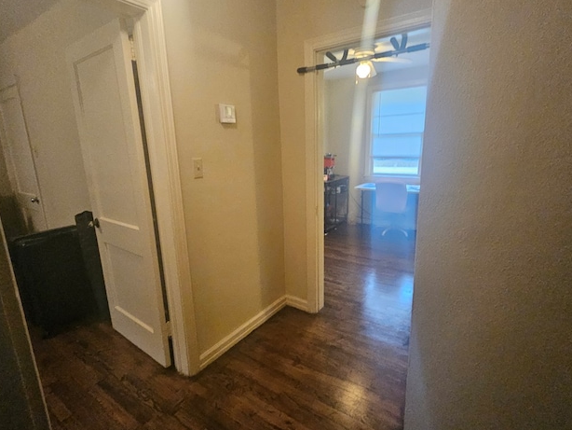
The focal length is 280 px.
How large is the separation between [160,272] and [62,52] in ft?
6.06

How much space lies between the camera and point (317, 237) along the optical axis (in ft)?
7.34

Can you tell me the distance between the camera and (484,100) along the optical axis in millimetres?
712

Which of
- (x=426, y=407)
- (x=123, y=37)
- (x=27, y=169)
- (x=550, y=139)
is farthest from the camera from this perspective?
(x=27, y=169)

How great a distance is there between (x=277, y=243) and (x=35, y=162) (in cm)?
259

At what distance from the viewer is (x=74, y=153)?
230 cm

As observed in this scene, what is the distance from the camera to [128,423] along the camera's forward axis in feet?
4.78

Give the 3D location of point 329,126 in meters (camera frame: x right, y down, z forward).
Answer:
(0.80, -1.64, 5.10)

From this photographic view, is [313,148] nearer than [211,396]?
No

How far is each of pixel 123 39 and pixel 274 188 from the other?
51.0 inches

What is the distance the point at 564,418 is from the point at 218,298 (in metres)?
1.66

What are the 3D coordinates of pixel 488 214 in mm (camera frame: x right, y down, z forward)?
(536, -3, 734)

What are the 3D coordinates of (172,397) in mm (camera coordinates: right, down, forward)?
(-647, 1042, 1591)

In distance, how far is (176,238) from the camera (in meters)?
1.56

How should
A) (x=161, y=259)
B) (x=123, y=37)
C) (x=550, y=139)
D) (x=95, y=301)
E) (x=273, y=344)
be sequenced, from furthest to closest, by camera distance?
(x=95, y=301)
(x=273, y=344)
(x=161, y=259)
(x=123, y=37)
(x=550, y=139)

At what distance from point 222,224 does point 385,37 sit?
5.14ft

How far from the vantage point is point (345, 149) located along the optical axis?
503cm

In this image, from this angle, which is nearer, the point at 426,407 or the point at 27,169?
the point at 426,407

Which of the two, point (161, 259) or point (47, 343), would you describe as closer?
point (161, 259)

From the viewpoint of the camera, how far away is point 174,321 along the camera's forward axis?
1685 millimetres

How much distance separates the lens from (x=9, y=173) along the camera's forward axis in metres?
3.24

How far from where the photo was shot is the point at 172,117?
4.78 ft

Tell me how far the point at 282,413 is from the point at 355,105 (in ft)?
14.9
